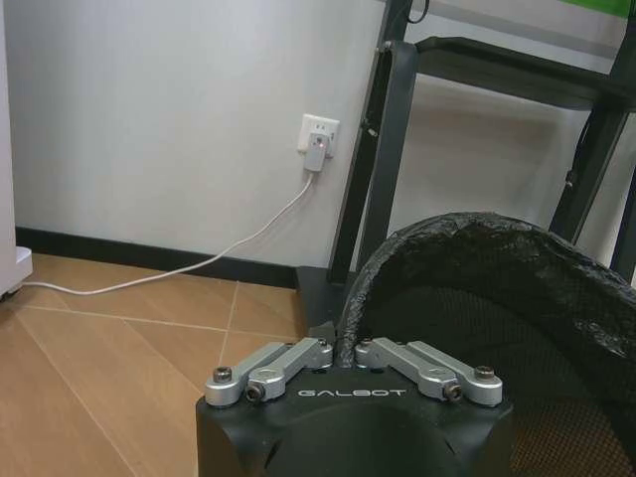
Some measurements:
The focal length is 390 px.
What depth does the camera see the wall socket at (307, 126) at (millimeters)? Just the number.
885

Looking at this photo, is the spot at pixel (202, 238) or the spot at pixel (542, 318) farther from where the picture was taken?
spot at pixel (202, 238)

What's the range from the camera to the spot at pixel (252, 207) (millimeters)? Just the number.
942

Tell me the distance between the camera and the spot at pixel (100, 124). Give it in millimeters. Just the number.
853

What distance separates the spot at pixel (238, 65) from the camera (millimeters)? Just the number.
836

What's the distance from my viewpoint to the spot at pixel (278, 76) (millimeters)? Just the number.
850

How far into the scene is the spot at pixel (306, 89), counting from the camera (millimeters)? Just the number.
865

